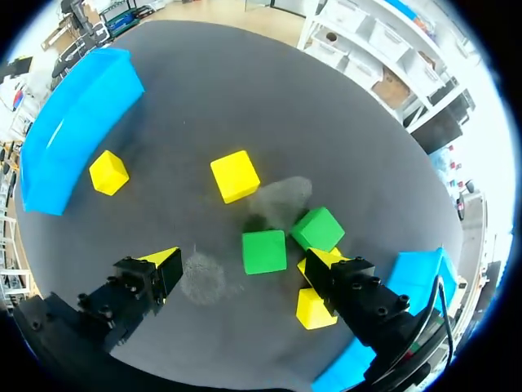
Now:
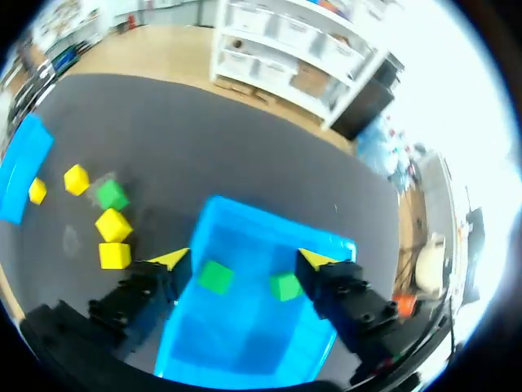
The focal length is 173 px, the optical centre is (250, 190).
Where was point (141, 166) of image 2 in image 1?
[344, 178]
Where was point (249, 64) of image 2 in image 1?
[337, 59]
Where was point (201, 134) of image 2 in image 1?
[390, 155]
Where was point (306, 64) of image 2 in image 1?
[391, 74]
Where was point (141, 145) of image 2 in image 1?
[337, 146]
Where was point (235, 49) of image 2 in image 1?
[326, 40]
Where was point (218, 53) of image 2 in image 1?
[306, 39]
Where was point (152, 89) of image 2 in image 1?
[315, 66]
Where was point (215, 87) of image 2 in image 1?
hidden
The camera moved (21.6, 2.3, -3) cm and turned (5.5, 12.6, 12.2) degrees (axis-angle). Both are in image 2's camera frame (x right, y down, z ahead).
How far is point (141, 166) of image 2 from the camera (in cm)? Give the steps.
Match in image 1: (344, 178)
Lens distortion: too large to triangulate
Depth by eye ≈ 21.2 cm
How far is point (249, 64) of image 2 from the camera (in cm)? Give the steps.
Match in image 1: (337, 59)
Lens distortion: too large to triangulate
Depth by eye ≈ 107.4 cm
